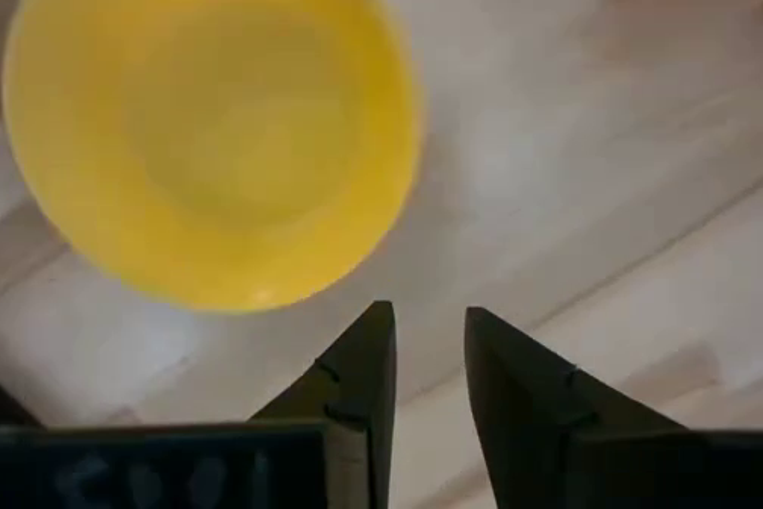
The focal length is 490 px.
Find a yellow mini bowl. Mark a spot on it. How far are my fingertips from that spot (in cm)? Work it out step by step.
Where the fingertips would meet: at (437, 326), depth ≈ 11.0 cm
Yellow mini bowl: at (214, 132), depth ≈ 18.0 cm
Forward = object depth − fingertip depth = 18.0 − 11.0 = 7.0 cm
Right of the fingertips ≈ -7.5 cm
Down from the fingertips ≈ -5.9 cm
Distance = √(forward² + right² + down²) = √(7.0² + (-7.5)² + (-5.9)²) = 11.8 cm
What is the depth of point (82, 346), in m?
0.21
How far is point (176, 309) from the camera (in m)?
0.21
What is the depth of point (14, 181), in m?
0.19
